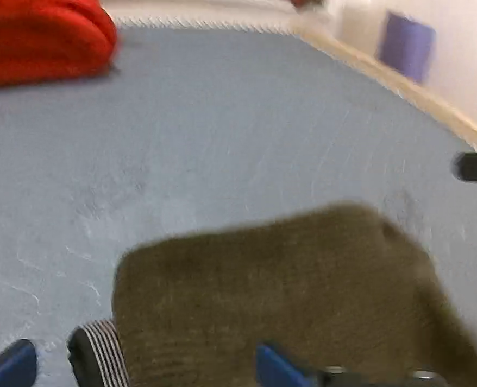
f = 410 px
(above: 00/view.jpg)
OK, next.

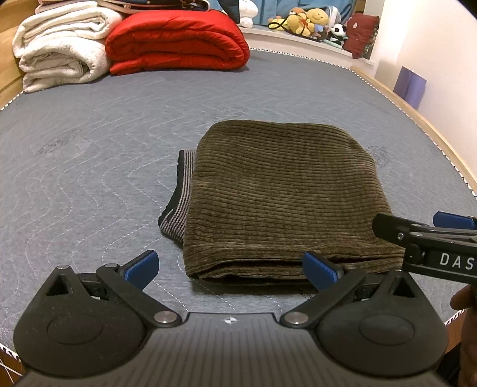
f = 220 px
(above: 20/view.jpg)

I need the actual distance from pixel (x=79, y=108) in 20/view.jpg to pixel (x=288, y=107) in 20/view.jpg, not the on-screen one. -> Approx. 23.5 in.
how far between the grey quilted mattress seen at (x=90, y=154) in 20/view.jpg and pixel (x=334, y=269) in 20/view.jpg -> Approx. 16.3 in.
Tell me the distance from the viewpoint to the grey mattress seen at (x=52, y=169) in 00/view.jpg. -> Approx. 14.5 in.
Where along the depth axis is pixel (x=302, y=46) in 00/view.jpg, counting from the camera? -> Approx. 44.9 in.
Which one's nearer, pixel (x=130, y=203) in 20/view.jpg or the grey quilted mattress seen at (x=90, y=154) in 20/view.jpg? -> Pixel (x=130, y=203) in 20/view.jpg.
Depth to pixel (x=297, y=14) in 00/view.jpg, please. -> Approx. 57.1 in.
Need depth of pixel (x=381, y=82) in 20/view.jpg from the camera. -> Approx. 46.2 in.
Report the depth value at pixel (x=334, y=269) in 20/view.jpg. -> Approx. 3.6 in.
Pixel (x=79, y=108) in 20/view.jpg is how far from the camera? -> Approx. 18.9 in.
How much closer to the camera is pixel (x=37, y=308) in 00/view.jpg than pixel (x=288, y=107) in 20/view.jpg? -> 11.9 in.
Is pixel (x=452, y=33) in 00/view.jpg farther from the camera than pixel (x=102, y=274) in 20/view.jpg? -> Yes.
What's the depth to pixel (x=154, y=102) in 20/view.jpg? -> Approx. 19.5 in.
